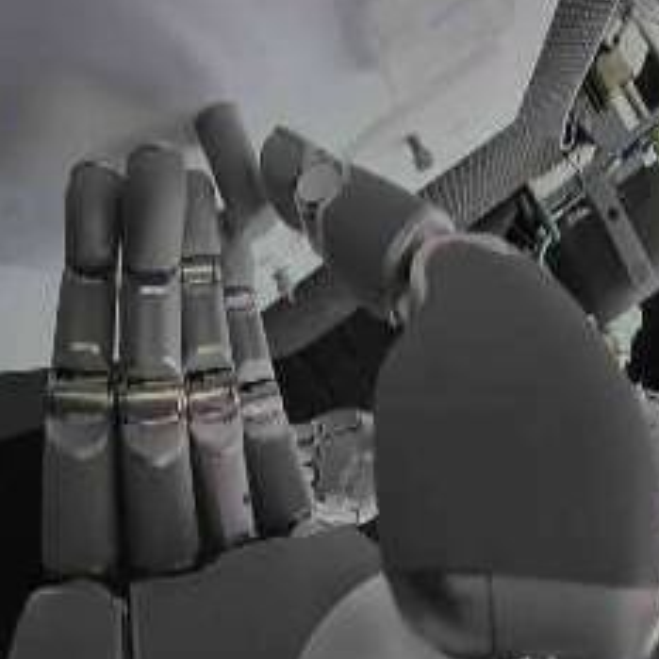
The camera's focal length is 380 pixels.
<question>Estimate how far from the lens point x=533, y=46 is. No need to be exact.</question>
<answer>It's 8 in away.</answer>
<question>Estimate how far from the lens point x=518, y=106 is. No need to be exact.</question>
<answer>It's 12 in away.</answer>
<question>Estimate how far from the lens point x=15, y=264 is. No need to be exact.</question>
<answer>It's 5 in away.</answer>
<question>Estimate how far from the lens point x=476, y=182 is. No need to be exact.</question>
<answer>It's 18 in away.</answer>
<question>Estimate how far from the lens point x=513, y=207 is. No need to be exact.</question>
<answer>It's 50 in away.</answer>
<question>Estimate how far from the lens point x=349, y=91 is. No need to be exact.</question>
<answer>It's 7 in away.</answer>
